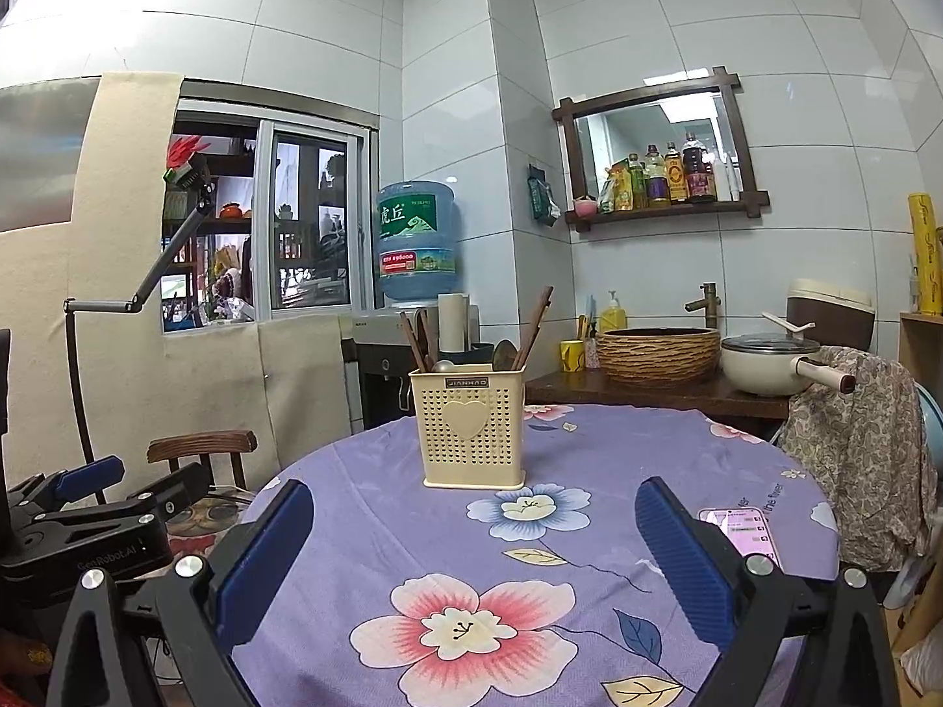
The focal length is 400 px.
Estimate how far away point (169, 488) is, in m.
0.141
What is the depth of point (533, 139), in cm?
128.5
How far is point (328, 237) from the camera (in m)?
1.337
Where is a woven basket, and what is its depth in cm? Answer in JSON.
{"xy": [644, 357], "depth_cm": 96.0}
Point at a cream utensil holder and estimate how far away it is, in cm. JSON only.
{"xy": [471, 406], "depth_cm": 48.3}
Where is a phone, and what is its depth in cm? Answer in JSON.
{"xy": [745, 527], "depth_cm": 29.8}
